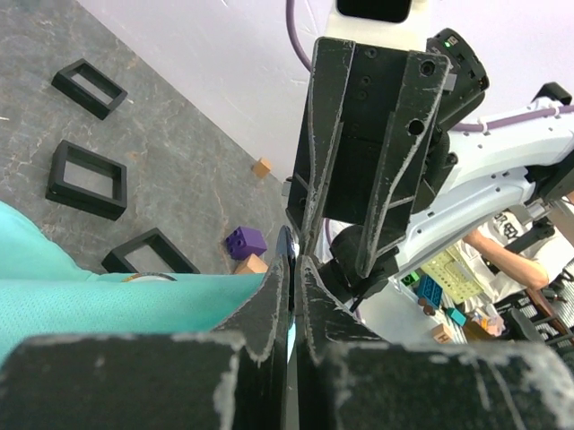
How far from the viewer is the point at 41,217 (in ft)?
1.141

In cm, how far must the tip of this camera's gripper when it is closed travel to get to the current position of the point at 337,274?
39.1

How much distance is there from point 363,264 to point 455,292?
0.973 m

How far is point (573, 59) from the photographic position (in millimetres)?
657

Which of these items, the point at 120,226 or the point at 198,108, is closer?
the point at 120,226

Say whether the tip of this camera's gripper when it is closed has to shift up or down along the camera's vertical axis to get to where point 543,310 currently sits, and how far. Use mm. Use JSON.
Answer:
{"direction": "down", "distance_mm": 701}

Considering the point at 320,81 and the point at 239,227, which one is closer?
the point at 320,81

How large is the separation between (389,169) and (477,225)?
40.9cm

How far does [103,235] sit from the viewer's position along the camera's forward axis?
15.14 inches

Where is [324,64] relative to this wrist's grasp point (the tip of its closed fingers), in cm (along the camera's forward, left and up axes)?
(5.4, -1.7, 9.8)

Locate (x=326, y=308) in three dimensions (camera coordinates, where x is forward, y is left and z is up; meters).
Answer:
(0.092, -0.009, -0.022)

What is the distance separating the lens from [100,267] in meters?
0.358

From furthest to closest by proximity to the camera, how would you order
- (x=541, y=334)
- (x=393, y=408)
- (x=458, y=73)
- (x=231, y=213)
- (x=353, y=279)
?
(x=541, y=334)
(x=231, y=213)
(x=353, y=279)
(x=458, y=73)
(x=393, y=408)

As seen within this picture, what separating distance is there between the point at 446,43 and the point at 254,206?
0.416 meters

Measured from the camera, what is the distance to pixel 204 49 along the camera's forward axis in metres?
0.692

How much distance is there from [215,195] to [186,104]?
22.0cm

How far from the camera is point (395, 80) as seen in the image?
210mm

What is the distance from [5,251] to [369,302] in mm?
577

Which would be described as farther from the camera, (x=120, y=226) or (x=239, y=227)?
(x=239, y=227)

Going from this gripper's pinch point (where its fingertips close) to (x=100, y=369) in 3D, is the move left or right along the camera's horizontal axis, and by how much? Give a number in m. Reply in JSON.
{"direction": "left", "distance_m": 0.018}

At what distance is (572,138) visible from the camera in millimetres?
398

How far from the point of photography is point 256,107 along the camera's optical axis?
73.8 centimetres

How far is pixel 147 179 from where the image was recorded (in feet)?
1.599

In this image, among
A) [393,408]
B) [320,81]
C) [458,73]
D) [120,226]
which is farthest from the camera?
[120,226]

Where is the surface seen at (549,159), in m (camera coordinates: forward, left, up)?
(0.427, -0.297, 0.063)

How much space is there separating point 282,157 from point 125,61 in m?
0.324

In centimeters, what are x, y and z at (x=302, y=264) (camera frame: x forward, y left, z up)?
(13.1, -0.5, -1.7)
